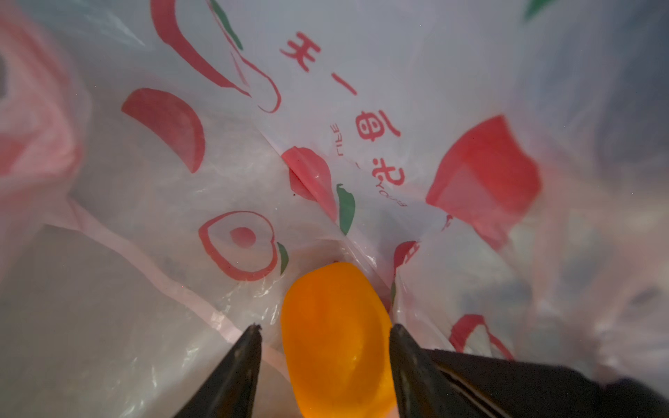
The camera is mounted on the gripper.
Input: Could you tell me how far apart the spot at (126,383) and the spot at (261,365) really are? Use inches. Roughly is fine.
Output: About 3in.
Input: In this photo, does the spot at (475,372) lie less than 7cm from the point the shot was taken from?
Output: No.
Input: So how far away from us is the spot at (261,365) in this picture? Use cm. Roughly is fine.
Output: Looks like 16cm.
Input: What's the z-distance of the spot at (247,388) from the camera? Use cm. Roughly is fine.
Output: It's roughly 8cm from the lens.
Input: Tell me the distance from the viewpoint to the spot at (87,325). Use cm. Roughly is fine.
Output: About 14cm from the camera.
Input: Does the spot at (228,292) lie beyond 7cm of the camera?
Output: Yes.
